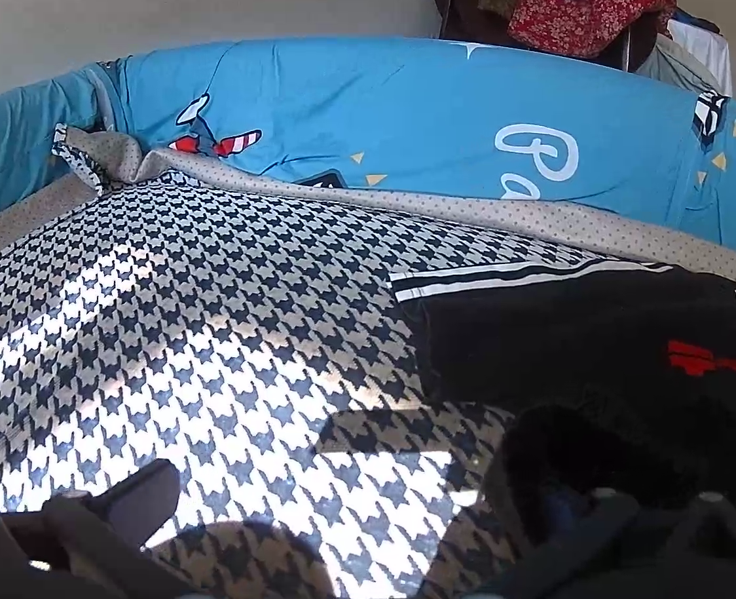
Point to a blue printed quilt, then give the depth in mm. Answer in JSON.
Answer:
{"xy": [393, 114], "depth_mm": 477}

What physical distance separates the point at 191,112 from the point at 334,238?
0.982ft

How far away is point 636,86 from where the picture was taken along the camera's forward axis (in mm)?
401

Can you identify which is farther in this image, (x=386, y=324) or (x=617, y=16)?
(x=617, y=16)

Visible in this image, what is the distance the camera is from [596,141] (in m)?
0.42

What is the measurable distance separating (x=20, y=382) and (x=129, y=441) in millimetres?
108

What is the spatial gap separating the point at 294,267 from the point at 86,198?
0.34 m

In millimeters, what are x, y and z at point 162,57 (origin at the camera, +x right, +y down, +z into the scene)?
(-270, -336, 563)

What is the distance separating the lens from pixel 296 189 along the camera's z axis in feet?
1.65

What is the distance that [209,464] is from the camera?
0.23 m

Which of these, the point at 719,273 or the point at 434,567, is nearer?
the point at 434,567

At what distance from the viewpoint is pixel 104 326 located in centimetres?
31.5

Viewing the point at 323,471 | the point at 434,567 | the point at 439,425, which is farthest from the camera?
the point at 439,425

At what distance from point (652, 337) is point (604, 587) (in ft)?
0.92

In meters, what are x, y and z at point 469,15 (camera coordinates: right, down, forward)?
(0.306, -0.837, 1.238)

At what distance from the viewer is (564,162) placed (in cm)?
42.8

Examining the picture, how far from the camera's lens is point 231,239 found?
1.396ft

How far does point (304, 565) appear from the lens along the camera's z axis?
18.5 centimetres
